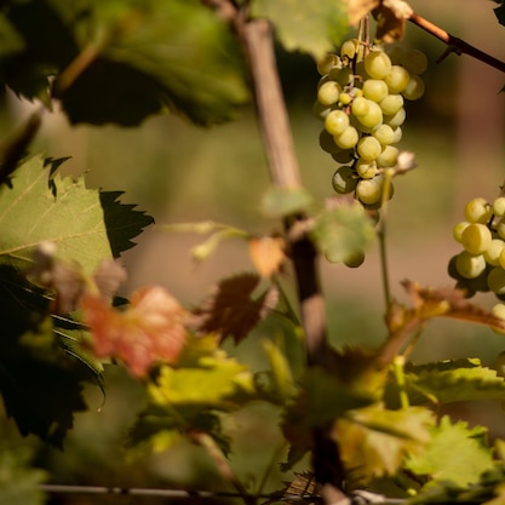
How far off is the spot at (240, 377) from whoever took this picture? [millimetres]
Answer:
544 mm
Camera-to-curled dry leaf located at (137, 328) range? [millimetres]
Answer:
515 mm
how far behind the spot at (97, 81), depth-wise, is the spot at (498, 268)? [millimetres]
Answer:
169 mm
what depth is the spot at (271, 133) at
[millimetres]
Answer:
505 mm
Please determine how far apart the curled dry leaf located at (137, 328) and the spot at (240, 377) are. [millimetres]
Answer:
55 mm
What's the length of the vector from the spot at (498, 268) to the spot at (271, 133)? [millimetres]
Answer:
243 mm
